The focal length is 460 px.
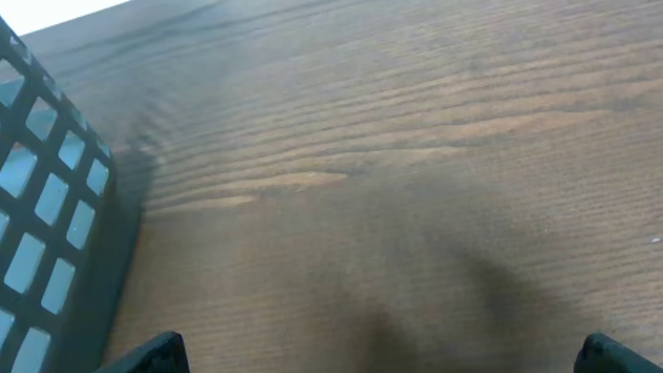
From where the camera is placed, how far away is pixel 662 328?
0.585 feet

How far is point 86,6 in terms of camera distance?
56.8cm

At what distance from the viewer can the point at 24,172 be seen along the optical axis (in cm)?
22.5

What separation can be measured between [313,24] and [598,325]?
31.9 cm

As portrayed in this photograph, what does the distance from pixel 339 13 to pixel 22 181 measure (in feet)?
0.895

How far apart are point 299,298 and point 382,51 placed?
199 millimetres

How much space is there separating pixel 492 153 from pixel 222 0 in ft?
1.119

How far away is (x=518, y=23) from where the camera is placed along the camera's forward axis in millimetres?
321

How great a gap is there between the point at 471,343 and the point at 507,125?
133mm

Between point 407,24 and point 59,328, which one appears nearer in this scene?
point 59,328

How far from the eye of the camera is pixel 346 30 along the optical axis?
380 millimetres

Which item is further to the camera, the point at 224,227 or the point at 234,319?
the point at 224,227

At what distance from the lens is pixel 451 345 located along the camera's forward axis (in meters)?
0.204

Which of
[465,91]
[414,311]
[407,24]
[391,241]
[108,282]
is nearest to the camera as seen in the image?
[414,311]

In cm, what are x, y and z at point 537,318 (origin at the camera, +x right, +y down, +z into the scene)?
(9.2, 5.9, 19.8)

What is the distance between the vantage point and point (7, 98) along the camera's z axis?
0.736 ft

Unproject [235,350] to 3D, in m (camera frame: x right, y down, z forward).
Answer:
(-0.048, 0.084, 0.239)

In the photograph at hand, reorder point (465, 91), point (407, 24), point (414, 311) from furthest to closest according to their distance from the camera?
point (407, 24) → point (465, 91) → point (414, 311)

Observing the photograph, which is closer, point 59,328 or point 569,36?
point 59,328

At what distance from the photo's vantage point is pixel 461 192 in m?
0.251

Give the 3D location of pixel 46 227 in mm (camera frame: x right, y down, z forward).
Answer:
(-135, 19, 231)

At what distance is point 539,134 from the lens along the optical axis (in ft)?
0.844
